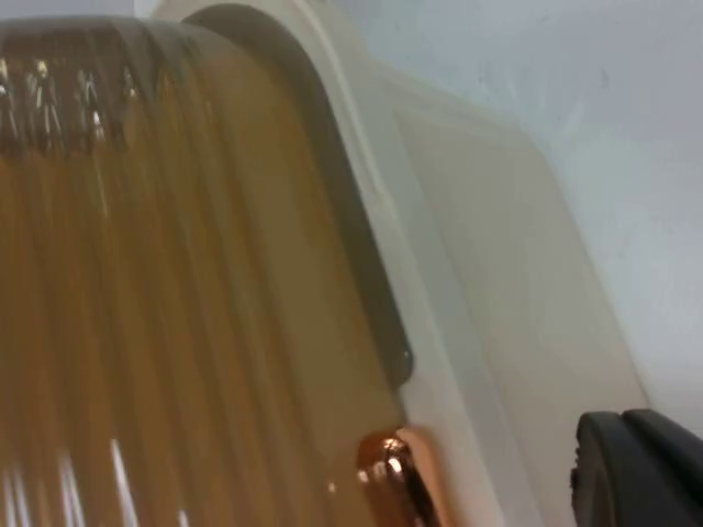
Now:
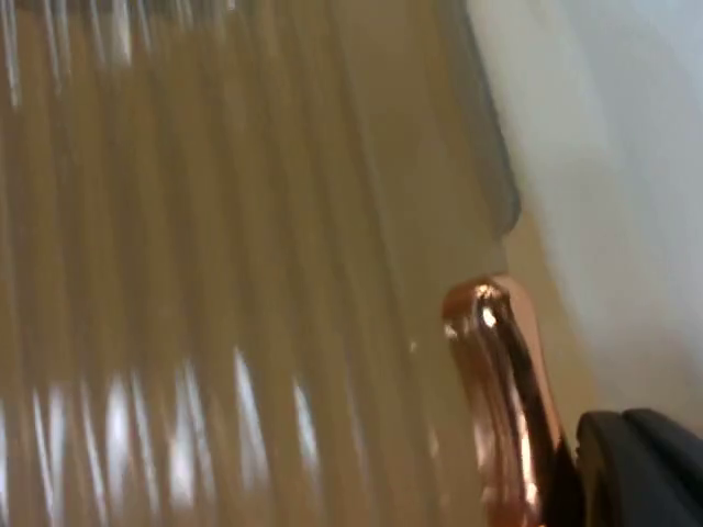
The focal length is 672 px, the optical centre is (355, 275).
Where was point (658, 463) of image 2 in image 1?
on the gripper
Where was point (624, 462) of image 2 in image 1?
on the gripper
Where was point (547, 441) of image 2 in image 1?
on the gripper
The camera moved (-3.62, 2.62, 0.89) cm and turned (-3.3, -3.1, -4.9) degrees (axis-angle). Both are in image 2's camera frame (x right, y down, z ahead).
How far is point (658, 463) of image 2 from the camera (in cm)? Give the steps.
Same point in image 1: it moves with the camera, so can't triangulate
Depth ≈ 12.1 cm
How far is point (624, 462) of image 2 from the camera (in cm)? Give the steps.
Same point in image 1: it moves with the camera, so can't triangulate
Depth ≈ 12.0 cm
